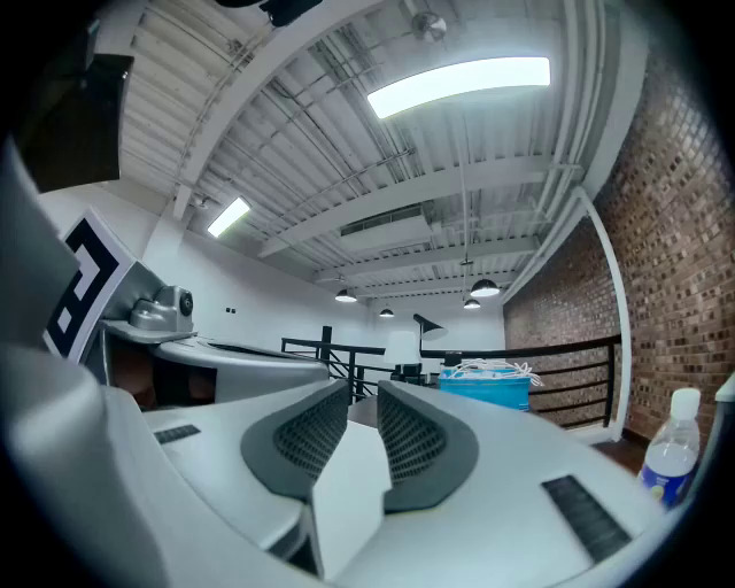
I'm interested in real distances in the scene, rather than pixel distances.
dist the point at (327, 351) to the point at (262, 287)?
1.94 meters
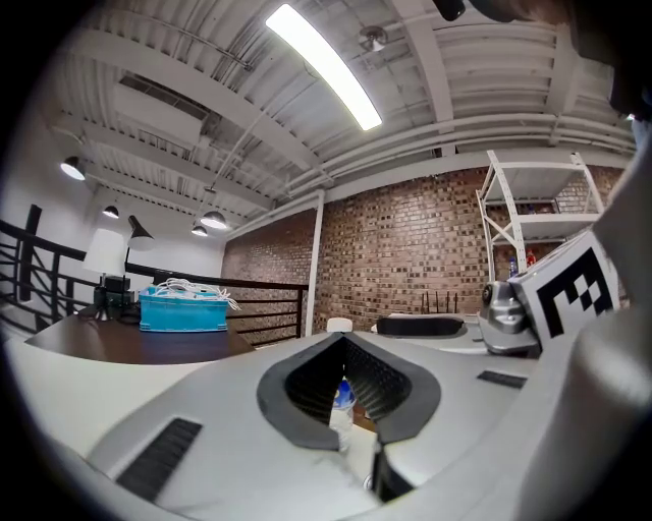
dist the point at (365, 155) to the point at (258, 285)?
2.06 meters
